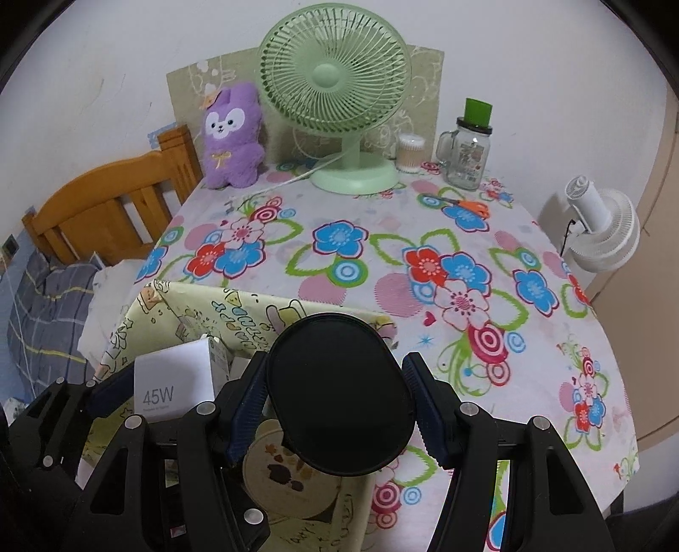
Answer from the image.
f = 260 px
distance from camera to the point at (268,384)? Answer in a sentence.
Along the camera's viewing axis, the point at (268,384) is 105 mm out.
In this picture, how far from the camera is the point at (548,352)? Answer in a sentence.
The camera sees the point at (548,352) at a depth of 228 mm.
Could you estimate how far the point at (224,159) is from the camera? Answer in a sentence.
The point at (224,159) is at a depth of 425 mm.
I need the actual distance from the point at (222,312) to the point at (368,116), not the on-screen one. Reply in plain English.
Straight-line distance, the point at (222,312) to the point at (368,116): 321 mm.
